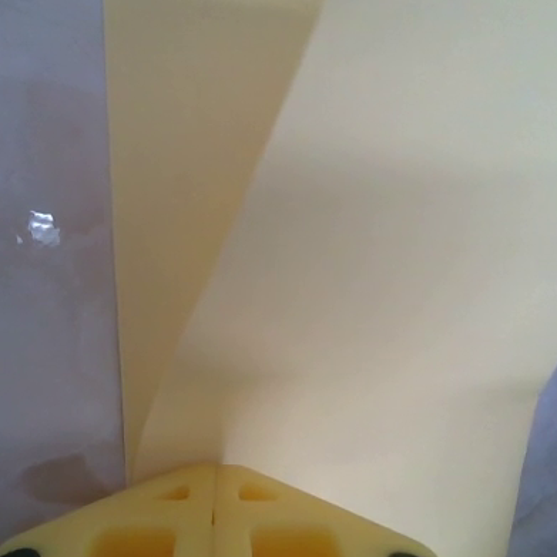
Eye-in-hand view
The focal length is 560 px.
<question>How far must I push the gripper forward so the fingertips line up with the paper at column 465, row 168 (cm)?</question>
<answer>3.9 centimetres</answer>
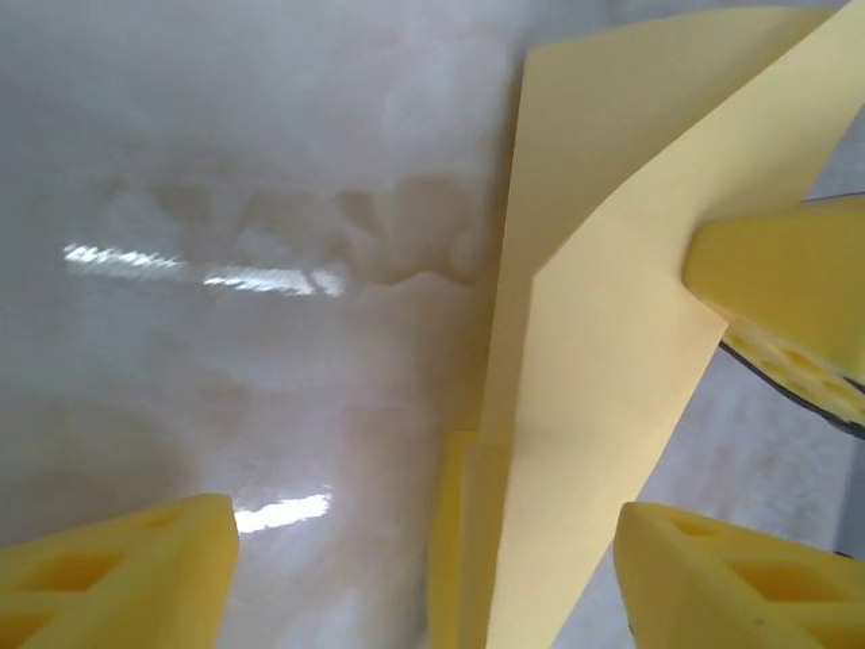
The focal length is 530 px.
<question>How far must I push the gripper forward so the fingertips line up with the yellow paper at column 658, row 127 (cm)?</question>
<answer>4.4 centimetres</answer>
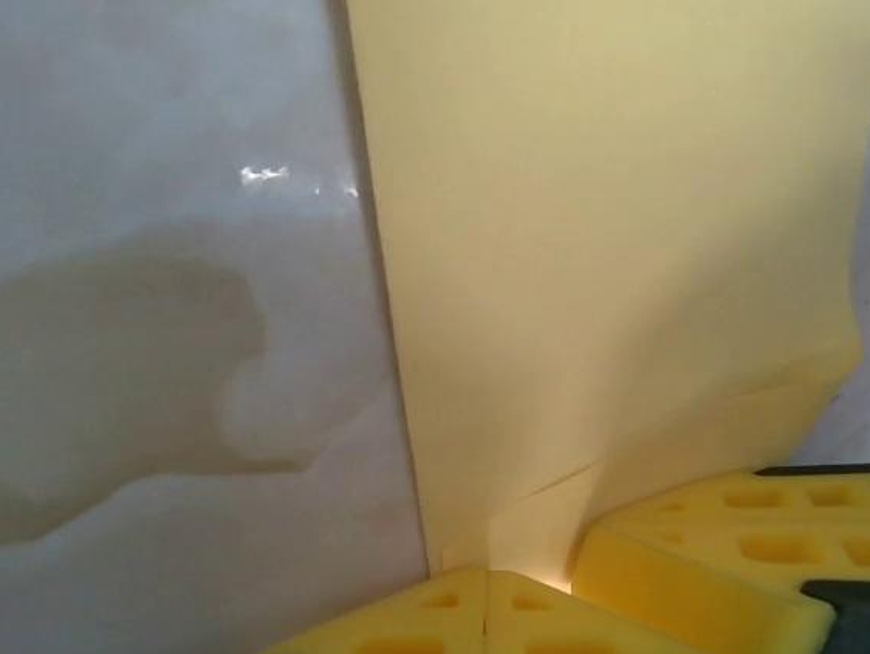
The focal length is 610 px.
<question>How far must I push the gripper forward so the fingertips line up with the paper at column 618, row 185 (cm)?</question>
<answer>1.6 centimetres</answer>
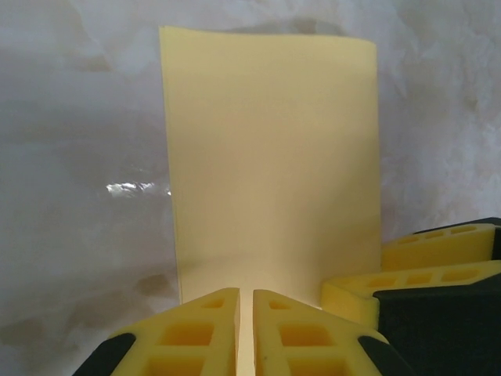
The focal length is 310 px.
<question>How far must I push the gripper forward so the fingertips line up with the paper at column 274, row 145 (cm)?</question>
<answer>4.9 centimetres</answer>
